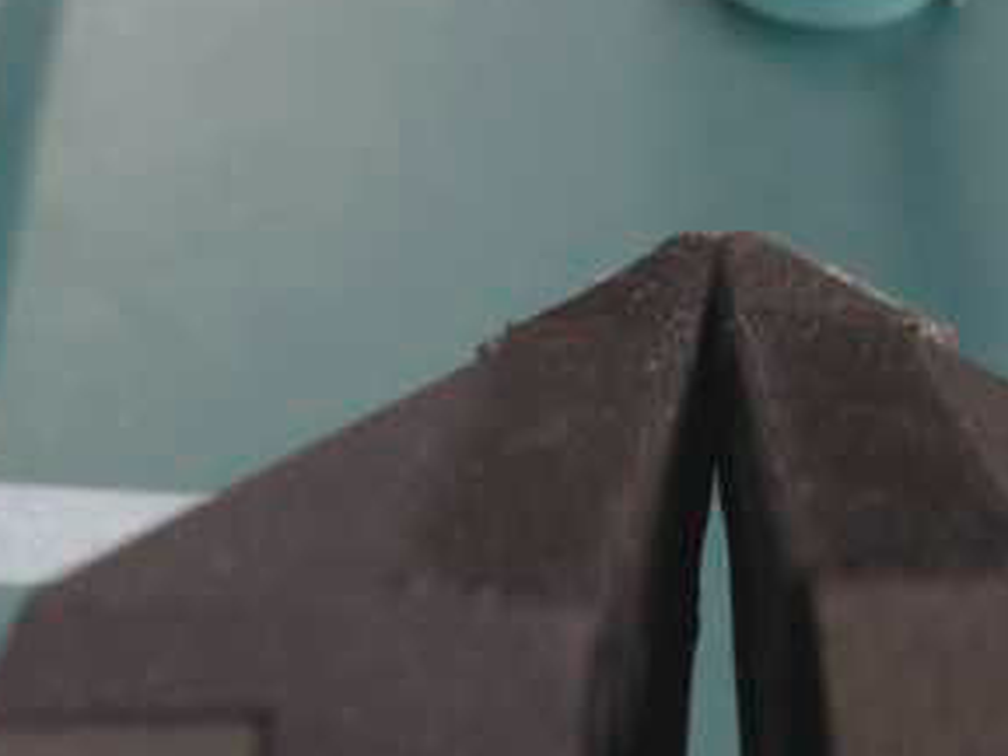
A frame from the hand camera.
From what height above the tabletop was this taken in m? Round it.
It's 0.28 meters up.
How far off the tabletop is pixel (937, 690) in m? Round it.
It's 0.22 meters up.
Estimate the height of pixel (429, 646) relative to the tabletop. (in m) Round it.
It's 0.22 meters up.
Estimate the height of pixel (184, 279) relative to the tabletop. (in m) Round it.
Its height is 0.00 meters.
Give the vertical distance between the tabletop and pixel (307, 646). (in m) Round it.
It's 0.22 meters up.
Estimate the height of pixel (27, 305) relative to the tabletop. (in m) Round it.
Its height is 0.00 meters.
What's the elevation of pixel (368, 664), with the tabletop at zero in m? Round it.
Its height is 0.22 meters.
